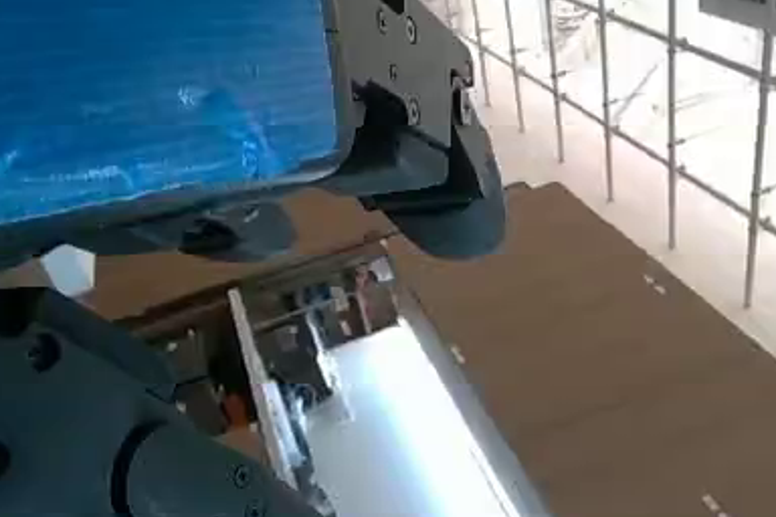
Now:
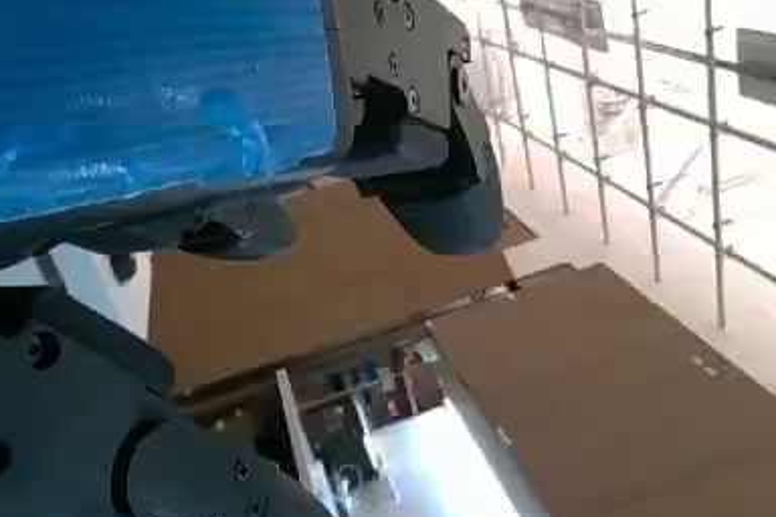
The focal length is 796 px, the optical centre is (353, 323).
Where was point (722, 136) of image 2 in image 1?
[680, 53]
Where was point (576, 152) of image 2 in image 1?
[533, 68]
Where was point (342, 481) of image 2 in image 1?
[297, 400]
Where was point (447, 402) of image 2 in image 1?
[401, 321]
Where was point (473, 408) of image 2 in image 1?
[428, 327]
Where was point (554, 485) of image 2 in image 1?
[507, 402]
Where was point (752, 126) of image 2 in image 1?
[710, 43]
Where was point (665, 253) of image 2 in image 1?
[619, 172]
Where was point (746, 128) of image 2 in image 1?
[704, 45]
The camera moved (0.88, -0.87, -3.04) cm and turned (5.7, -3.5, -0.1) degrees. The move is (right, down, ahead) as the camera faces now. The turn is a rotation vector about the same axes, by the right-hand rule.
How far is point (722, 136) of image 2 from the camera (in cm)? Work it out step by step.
In image 1: (680, 53)
Lens distortion: small
Corrected for the turn = (680, 53) rotated by (-5.7, 3.5, 0.1) degrees = (728, 133)
Shift in x = 728 − 722 = 6 px, too small to triangulate
Depth by eye ≈ 342.6 cm
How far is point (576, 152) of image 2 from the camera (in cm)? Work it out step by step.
In image 1: (533, 68)
Lens distortion: small
Corrected for the turn = (533, 68) rotated by (-5.7, 3.5, 0.1) degrees = (580, 150)
Shift in x = 580 − 576 = 4 px, too small to triangulate
Depth by eye ≈ 465.0 cm
